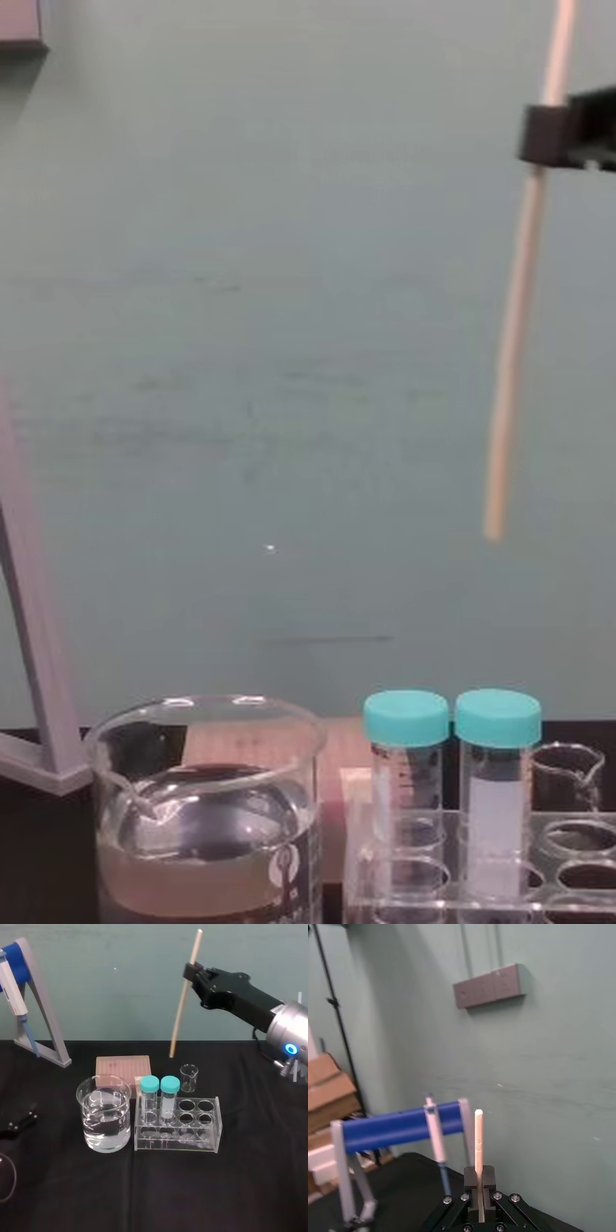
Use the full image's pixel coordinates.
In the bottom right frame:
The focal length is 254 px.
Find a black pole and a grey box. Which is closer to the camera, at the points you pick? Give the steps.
Black pole: at (331, 1002), depth ~ 103.9 cm
Grey box: at (488, 986), depth ~ 78.4 cm
Comparison: 78.4 < 103.9
Answer: grey box
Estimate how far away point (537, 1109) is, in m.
0.837
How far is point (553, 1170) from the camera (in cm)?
85.8
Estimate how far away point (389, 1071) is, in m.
1.475
